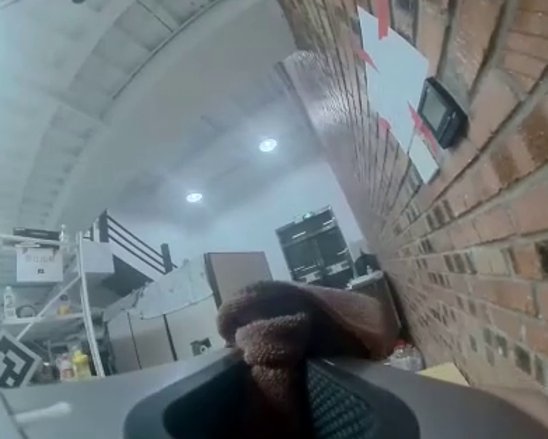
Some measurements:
Q: What's the camera depth reading for the point at (175, 291)?
[A] 1.04 m
[B] 0.51 m
[C] 2.10 m
[D] 4.25 m
A: [C]
Q: Can you tell how far the point at (108, 309) is from the camera?
[A] 1.19 m
[B] 2.84 m
[C] 4.38 m
[D] 1.84 m
A: [B]
Q: What distance separates the point at (175, 84) from the camera?
[A] 1.19 m
[B] 1.99 m
A: [A]
Q: how about the point at (433, 205), is it farther than 0.3 m from the camera
[A] No
[B] Yes
A: [B]
